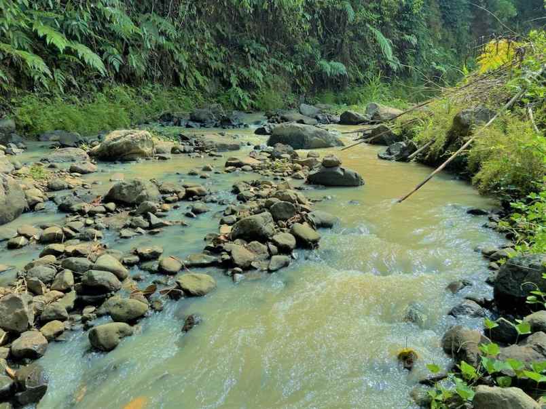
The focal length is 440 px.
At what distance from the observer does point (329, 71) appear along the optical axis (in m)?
16.2

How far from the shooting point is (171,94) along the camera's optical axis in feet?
38.9

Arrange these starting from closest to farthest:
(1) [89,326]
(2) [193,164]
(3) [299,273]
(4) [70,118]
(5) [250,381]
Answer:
1. (5) [250,381]
2. (1) [89,326]
3. (3) [299,273]
4. (2) [193,164]
5. (4) [70,118]

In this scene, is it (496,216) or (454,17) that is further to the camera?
(454,17)

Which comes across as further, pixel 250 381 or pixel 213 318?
pixel 213 318

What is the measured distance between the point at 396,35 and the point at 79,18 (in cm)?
1525

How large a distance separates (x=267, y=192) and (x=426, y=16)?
2072 cm

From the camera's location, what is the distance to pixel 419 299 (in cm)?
302

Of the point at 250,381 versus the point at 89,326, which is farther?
the point at 89,326

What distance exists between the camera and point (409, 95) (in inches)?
757

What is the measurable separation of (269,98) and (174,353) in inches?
492

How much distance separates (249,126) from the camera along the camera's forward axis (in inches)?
440

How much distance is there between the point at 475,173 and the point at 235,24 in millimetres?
10835

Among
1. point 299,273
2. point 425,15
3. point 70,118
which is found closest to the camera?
point 299,273

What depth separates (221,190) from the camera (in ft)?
18.0

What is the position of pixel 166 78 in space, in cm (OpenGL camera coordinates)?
(-294, 347, -1202)

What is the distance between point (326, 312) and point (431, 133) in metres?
5.05

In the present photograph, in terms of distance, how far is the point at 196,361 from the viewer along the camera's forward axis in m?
2.42

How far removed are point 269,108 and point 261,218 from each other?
10646 mm

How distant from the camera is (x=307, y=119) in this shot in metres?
12.3

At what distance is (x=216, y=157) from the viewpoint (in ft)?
25.0

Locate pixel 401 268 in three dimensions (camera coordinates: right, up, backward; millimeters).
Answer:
(1029, -516, -3496)

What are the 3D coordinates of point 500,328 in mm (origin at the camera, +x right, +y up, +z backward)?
(1267, -691, -2432)
